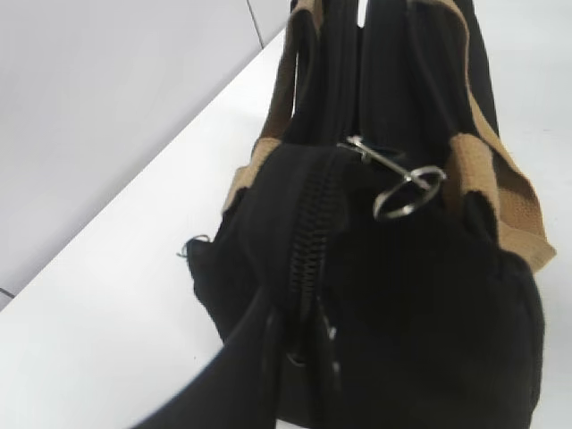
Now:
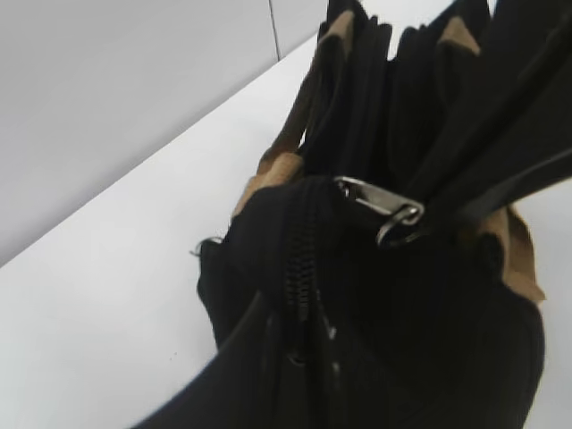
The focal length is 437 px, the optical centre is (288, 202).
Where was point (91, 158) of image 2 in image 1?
[78, 167]
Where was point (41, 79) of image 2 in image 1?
[13, 90]
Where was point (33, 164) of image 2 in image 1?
[18, 179]
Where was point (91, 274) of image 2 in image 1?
[89, 286]
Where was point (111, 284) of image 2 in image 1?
[110, 294]
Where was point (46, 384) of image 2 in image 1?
[54, 402]
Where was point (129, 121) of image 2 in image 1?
[112, 126]
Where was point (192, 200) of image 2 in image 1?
[185, 199]
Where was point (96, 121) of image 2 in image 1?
[77, 129]
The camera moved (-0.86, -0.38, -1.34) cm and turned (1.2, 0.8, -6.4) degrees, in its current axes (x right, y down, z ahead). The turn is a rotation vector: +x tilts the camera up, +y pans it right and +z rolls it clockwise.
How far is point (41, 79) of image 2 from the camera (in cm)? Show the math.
Same point in image 1: (13, 90)
Lens distortion: small
With the camera's turn undone = (13, 90) rotated by (-1.2, -0.8, 6.4) degrees = (20, 68)
Disparity in x = 20 − 41 = -21 px
Pixels from centre = 20 − 288 = -268 px
Depth = (focal length × move right − pixels from centre × move ahead) ÷ disparity = (437 × (-0.86) − (-268) × (-1.34)) ÷ (-21) = (-375.82 − 359.12) ÷ (-21) = -734.94 ÷ (-21) = 35.0 cm
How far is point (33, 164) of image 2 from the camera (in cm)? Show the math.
Same point in image 1: (18, 179)
Lens distortion: small
With the camera's turn undone = (18, 179) rotated by (-1.2, -0.8, 6.4) degrees = (14, 157)
Disparity in x = 14 − 33 = -19 px
Pixels from centre = 14 − 288 = -274 px
Depth = (focal length × move right − pixels from centre × move ahead) ÷ disparity = (437 × (-0.86) − (-274) × (-1.34)) ÷ (-19) = (-375.82 − 367.16) ÷ (-19) = -742.98 ÷ (-19) = 39.1 cm
